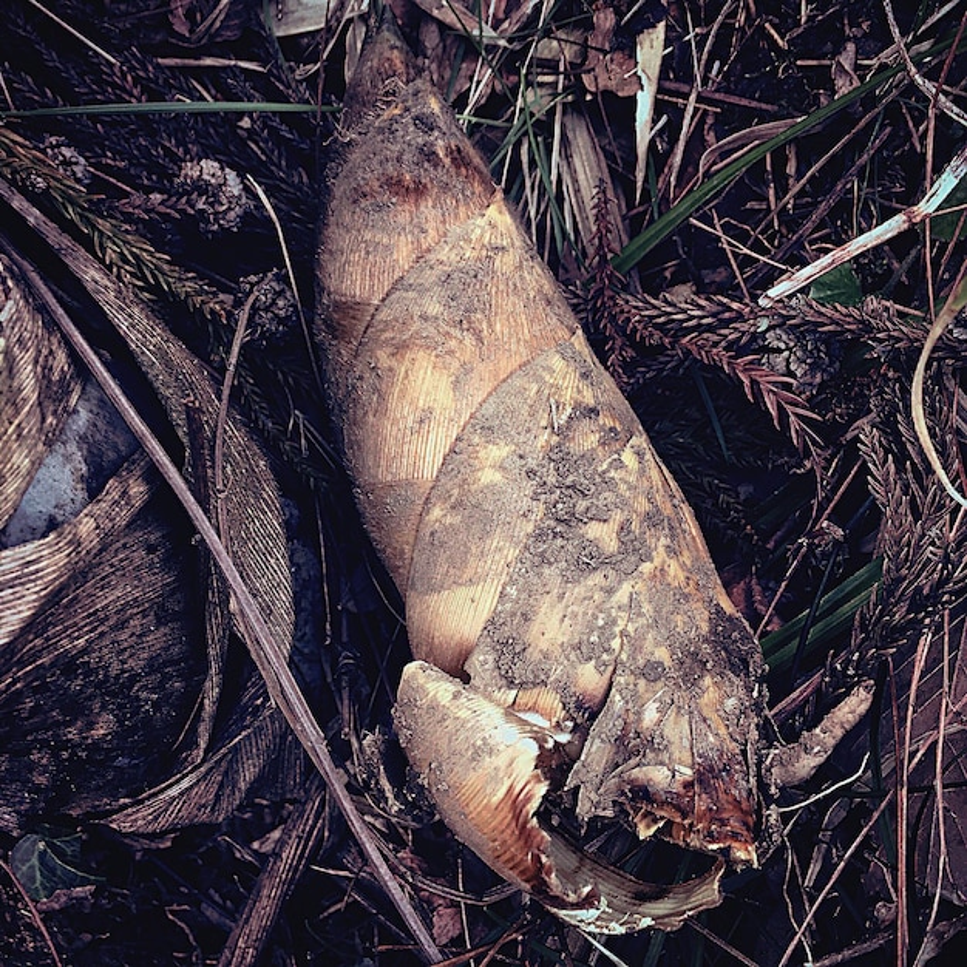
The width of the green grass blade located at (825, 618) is 0.9cm.
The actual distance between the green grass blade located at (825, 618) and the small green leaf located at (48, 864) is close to 22.4cm.
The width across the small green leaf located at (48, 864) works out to 2.4cm.
